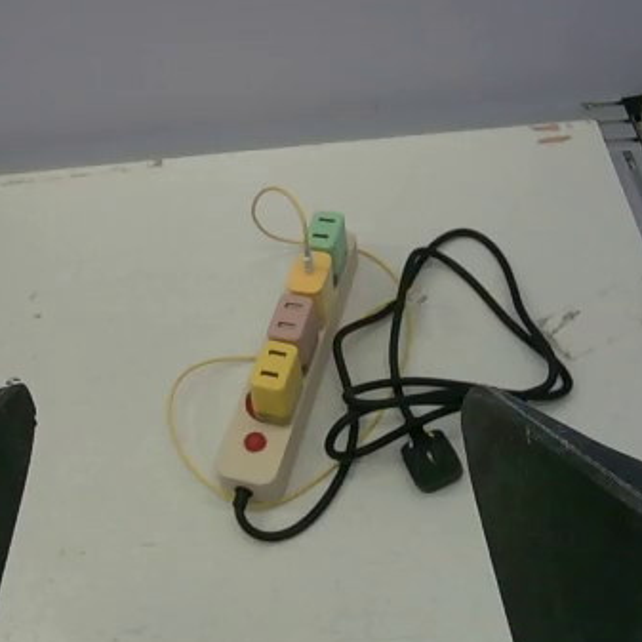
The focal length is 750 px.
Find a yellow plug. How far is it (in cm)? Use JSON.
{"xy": [275, 378], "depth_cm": 50.8}
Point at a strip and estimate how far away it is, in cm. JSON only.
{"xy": [267, 433], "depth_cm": 52.9}
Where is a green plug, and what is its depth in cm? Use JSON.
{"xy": [330, 242], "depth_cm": 57.8}
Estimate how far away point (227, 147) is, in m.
0.80
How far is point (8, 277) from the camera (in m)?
0.72
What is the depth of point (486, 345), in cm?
58.9
